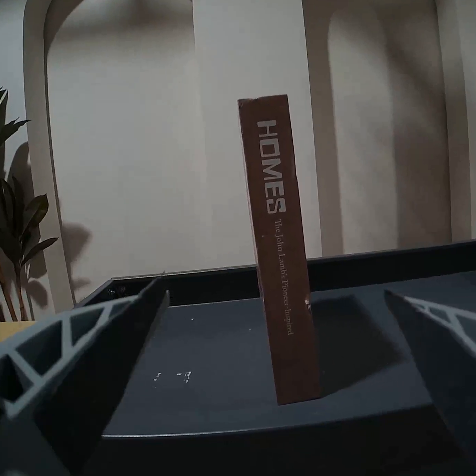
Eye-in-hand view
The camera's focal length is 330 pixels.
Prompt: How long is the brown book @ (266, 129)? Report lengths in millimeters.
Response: Around 269 mm.

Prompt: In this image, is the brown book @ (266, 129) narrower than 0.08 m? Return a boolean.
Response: True

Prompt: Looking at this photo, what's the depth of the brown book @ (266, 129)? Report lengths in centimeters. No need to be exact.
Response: Around 27 cm.

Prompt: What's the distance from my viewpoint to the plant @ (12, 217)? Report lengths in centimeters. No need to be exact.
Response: Around 135 cm.

